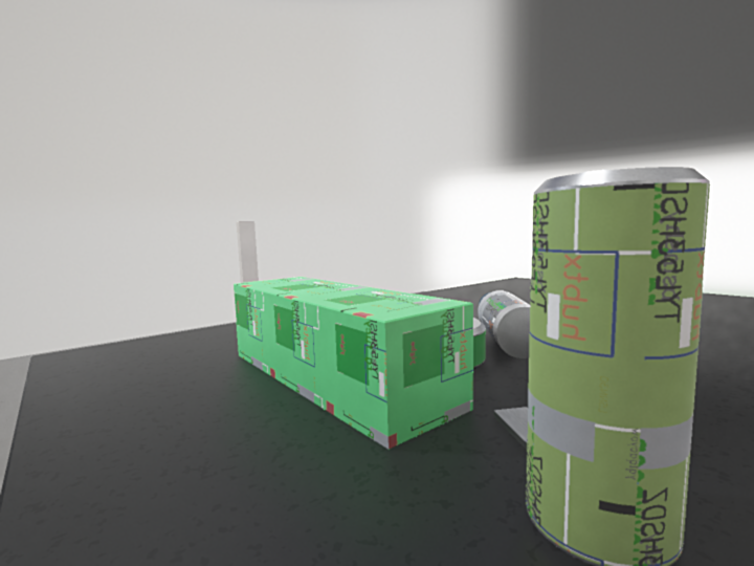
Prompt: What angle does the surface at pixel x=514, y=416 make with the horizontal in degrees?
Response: 0°

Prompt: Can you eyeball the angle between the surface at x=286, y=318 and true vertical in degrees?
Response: 0°

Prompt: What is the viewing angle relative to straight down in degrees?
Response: 82°

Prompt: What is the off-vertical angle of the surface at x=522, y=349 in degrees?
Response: 0°

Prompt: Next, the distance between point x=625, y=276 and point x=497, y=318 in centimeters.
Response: 25 centimetres

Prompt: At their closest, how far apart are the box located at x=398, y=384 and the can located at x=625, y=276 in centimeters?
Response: 7 centimetres

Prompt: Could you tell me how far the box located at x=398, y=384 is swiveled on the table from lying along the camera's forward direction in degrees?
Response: 38°

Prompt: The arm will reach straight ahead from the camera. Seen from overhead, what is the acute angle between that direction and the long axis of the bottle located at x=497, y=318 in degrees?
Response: 4°

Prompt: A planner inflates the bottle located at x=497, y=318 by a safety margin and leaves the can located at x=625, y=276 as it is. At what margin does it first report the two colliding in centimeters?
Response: 18 centimetres

